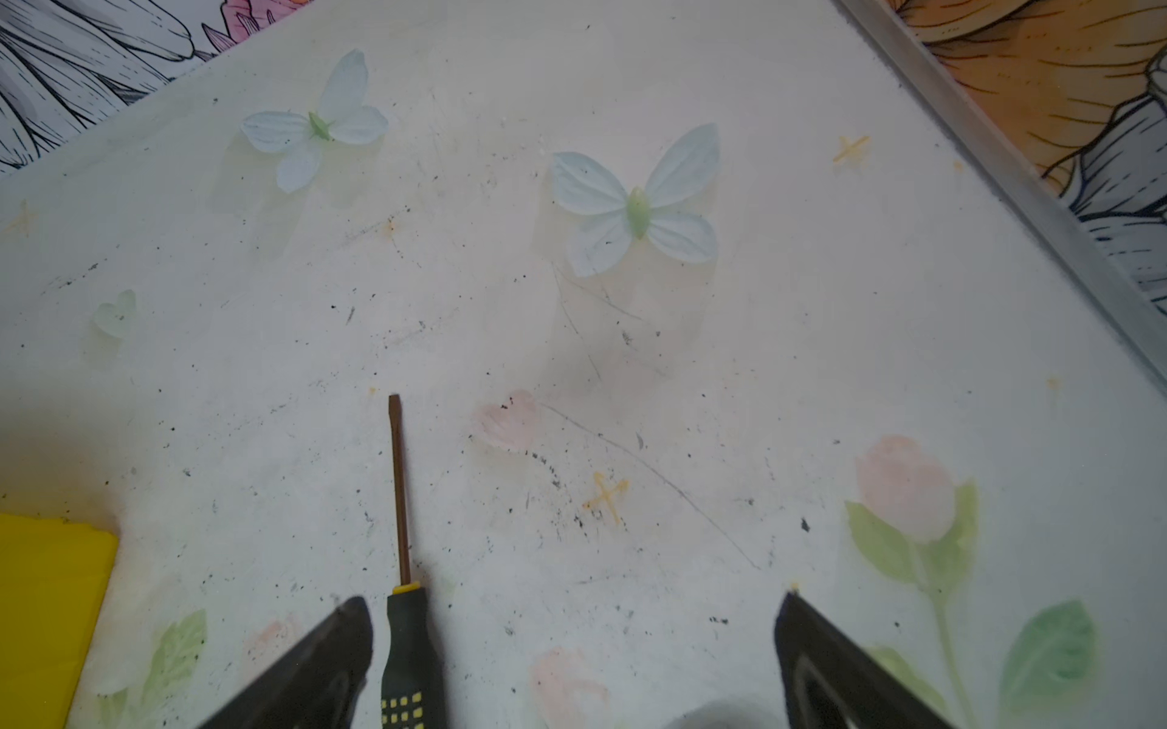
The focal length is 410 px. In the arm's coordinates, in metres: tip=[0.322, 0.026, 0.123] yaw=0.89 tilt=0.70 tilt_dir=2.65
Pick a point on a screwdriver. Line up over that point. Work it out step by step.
Screwdriver: pixel (403, 655)
Spot straight below the gripper: (610, 539)
Error right in the picture ≈ -0.095 m
Error up in the picture ≈ -0.048 m
Picture right, in the arm's axes = (cos(yaw), sin(yaw)) = (cos(0.89), sin(0.89)) = (0.629, 0.777)
Picture up, in the arm's axes = (-sin(yaw), cos(yaw)) = (-0.777, 0.629)
Move = error right × picture right + error up × picture up = -0.095 × (0.629, 0.777) + (-0.048) × (-0.777, 0.629) = (-0.022, -0.104) m
Target = tip + move = (0.322, 0.026) + (-0.022, -0.104) = (0.300, -0.078) m
Length of the move = √((-0.022)² + (-0.104)²) = 0.106 m
Lined up before moving (within 0.02 m)? 0.106 ≥ 0.02, so no
